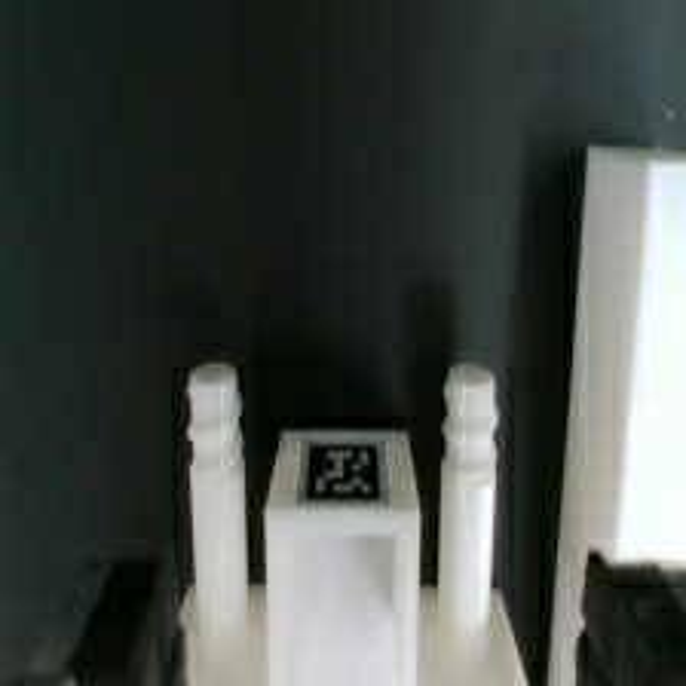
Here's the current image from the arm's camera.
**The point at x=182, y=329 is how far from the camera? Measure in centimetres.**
Close to 14.5 centimetres.

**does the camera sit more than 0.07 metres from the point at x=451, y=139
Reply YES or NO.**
YES.

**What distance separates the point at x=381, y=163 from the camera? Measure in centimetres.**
13.8 centimetres from the camera.

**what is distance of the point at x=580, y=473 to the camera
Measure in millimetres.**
Roughly 141 millimetres from the viewpoint.

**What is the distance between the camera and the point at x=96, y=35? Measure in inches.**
Around 5.2 inches.

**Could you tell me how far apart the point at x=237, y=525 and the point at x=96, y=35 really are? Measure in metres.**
My estimate is 0.085 metres.

